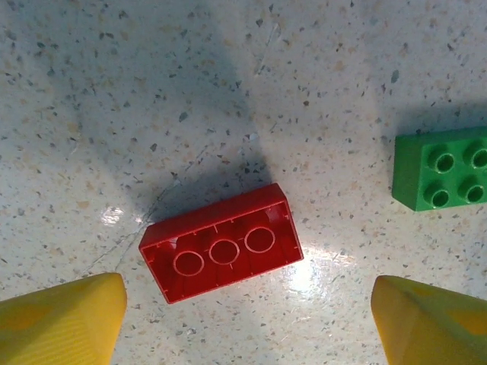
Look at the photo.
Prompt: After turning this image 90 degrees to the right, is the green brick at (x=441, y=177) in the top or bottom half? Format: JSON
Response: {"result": "bottom"}

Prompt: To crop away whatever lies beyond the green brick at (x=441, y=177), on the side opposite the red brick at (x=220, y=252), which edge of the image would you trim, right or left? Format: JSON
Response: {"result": "right"}

